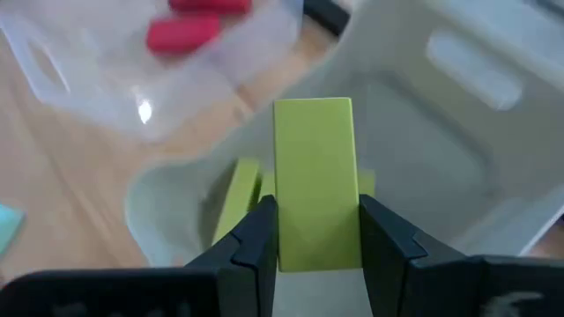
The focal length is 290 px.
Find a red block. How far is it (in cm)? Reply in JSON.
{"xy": [177, 34], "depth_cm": 24.9}
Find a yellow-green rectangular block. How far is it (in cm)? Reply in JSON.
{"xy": [315, 185], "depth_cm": 10.0}
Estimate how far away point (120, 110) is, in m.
0.252
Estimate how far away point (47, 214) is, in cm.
22.7
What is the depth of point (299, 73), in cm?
24.7
